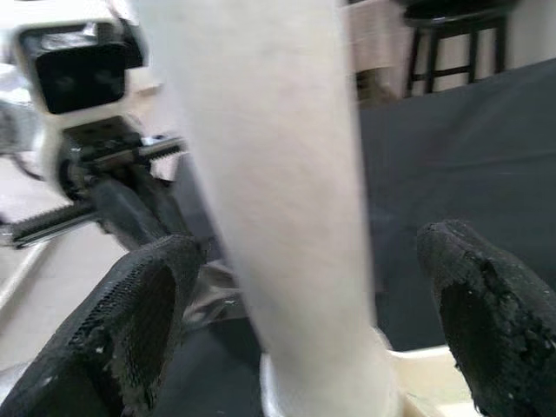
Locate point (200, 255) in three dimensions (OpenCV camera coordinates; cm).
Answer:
(-2.1, 1.4, 9.7)

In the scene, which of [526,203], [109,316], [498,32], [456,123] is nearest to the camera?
[109,316]

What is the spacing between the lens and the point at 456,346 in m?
0.080

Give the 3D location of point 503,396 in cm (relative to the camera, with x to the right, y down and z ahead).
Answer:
(4.2, 3.5, 6.4)

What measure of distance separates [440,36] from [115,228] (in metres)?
0.994

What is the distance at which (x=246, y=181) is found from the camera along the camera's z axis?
8.0 cm

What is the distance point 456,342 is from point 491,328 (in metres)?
0.016

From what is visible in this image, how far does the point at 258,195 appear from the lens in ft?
0.265

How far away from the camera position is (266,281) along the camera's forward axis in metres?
0.093

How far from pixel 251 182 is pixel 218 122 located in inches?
0.59

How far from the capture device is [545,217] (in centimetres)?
23.7

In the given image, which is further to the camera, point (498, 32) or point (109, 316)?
point (498, 32)

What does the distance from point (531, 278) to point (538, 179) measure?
0.256 meters

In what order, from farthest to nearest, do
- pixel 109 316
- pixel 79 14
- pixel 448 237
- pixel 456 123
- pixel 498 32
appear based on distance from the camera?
pixel 498 32 → pixel 456 123 → pixel 79 14 → pixel 448 237 → pixel 109 316

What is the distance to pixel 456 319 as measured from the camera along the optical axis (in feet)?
0.260

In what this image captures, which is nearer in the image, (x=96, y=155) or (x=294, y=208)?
(x=294, y=208)

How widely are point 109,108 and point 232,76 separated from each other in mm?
152

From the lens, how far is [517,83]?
15.52 inches

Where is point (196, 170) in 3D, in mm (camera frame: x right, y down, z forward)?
(-20, -8, 87)

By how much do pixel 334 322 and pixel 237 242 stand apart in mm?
37

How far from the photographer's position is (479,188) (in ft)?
0.892

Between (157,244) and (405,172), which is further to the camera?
(405,172)

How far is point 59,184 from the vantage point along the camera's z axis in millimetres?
195
